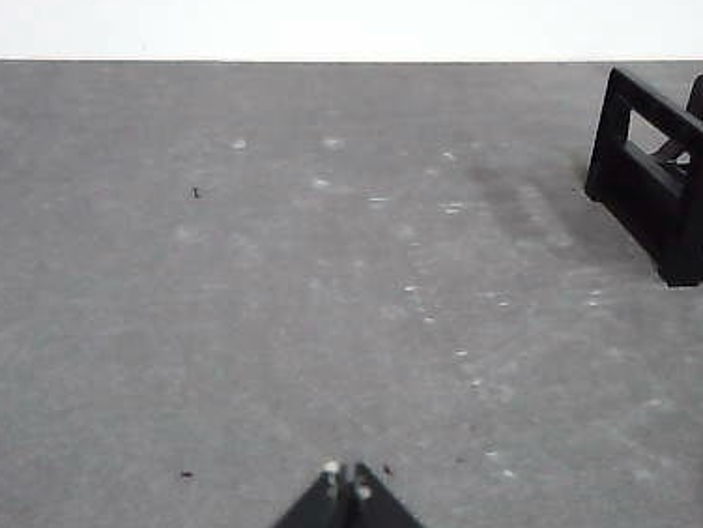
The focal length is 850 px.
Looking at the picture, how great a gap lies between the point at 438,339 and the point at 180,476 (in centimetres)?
13.8

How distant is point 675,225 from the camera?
0.433 meters

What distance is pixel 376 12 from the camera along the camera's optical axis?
0.742 meters

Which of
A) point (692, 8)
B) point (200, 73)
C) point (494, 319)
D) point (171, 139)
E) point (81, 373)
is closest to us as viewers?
point (81, 373)

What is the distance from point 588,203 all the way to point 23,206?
32.9 centimetres

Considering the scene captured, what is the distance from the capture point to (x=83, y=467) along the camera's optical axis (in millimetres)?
300

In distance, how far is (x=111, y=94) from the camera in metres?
0.651

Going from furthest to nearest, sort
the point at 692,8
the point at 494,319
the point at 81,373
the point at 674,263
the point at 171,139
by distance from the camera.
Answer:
the point at 692,8
the point at 171,139
the point at 674,263
the point at 494,319
the point at 81,373

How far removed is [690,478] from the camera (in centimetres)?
31.1

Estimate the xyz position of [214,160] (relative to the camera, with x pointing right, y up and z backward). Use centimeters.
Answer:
(-8.8, 6.6, -55.0)

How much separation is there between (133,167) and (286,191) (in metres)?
0.099

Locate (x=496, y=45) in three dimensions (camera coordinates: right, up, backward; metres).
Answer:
(0.129, 0.193, -0.771)

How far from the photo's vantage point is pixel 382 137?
0.599m

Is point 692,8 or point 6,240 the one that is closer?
point 6,240

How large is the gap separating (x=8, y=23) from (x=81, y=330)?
42.5 cm

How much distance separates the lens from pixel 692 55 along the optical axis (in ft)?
2.631

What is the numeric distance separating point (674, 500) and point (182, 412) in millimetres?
186

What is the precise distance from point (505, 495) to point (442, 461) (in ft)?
0.087

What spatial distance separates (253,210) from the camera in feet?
1.606

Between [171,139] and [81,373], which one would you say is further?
[171,139]

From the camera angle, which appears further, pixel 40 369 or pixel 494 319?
pixel 494 319

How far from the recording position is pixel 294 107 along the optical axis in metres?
0.645

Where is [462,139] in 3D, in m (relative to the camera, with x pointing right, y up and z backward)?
(0.078, 0.087, -0.603)
